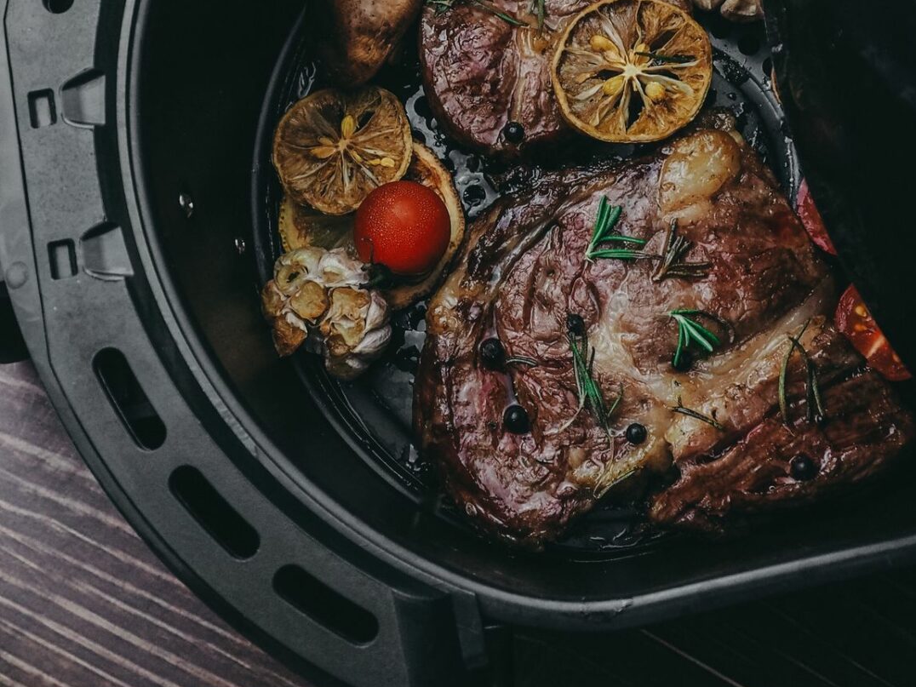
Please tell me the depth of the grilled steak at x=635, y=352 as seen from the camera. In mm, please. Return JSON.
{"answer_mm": 426}

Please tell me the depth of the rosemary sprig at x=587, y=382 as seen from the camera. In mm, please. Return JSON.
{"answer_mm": 422}

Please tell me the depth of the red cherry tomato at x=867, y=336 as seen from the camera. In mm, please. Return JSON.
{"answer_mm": 429}

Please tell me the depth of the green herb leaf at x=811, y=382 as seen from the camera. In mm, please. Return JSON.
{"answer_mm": 424}

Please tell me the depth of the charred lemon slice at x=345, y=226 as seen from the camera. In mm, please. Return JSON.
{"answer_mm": 454}

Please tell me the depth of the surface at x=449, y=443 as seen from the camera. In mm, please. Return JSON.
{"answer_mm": 427}

